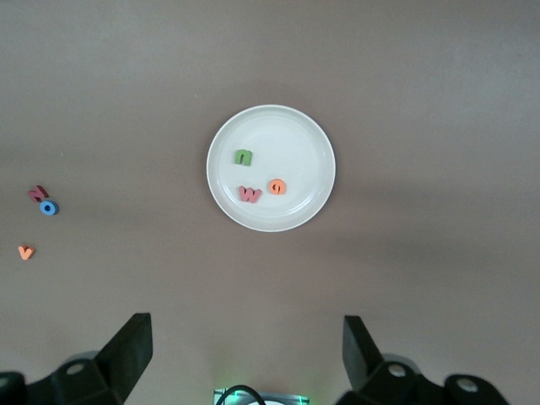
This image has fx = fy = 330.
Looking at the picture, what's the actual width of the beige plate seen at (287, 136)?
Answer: About 19.8 cm across.
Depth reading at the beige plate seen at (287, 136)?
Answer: Around 50.6 cm.
